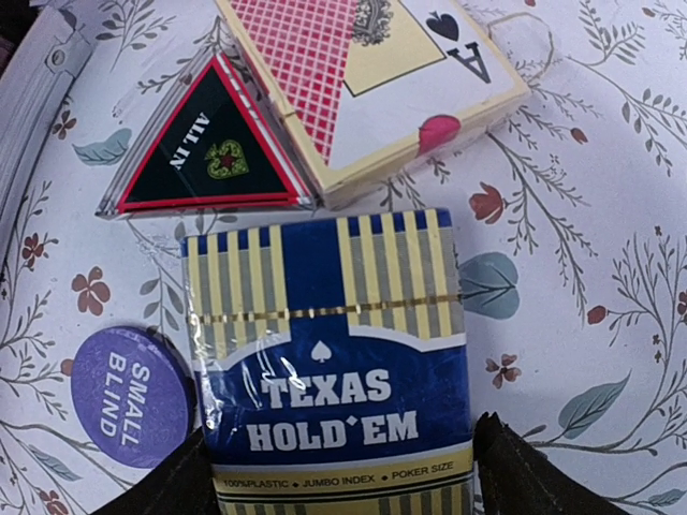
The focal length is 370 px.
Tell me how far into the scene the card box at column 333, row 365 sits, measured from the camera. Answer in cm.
The depth is 7.8 cm.
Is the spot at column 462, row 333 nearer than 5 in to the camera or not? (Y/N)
Y
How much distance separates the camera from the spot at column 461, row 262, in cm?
10.1 cm.
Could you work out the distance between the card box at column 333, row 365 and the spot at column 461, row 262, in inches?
1.9 in or so.
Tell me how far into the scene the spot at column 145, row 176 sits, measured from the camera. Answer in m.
Roughly 0.101 m.
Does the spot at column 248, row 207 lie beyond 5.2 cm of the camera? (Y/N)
Y
